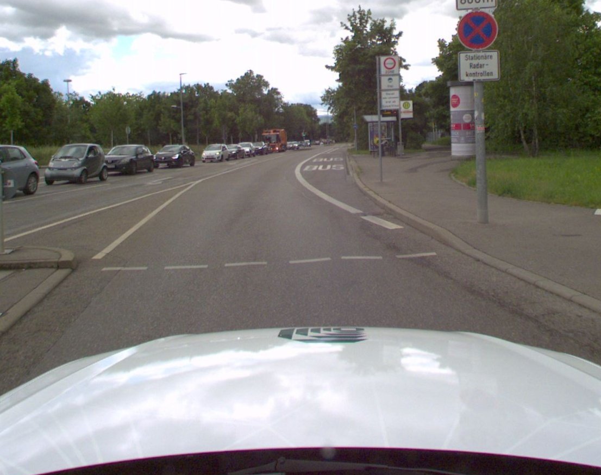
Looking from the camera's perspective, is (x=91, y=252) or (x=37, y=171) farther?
(x=37, y=171)

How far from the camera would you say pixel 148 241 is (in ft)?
27.7

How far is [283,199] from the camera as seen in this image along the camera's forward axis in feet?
43.5

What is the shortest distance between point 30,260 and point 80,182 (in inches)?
579

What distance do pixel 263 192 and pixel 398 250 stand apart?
27.8 ft

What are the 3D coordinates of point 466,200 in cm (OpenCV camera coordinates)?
(362, -81, 1148)

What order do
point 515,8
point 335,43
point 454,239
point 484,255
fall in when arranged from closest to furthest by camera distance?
point 484,255 < point 454,239 < point 515,8 < point 335,43

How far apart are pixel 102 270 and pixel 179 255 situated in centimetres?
102

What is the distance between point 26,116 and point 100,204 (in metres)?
37.5

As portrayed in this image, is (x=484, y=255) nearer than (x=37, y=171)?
Yes

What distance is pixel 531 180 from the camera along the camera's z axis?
12.2 metres

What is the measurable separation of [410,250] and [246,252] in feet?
7.27

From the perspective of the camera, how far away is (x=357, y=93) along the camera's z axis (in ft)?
131

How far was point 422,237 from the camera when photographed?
7968mm

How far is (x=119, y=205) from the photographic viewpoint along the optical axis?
42.8ft

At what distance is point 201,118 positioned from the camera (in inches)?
2076

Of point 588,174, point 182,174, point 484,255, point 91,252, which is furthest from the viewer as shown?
point 182,174

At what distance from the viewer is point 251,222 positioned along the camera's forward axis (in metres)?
9.85

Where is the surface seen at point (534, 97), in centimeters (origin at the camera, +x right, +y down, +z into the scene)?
(1043, -608, 2245)

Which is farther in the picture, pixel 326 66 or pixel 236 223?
pixel 326 66

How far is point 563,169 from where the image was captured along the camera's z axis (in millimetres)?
15270

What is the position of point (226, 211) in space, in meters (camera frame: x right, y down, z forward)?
(-1.61, -0.60, 11.65)

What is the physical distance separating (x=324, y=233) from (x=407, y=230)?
134cm
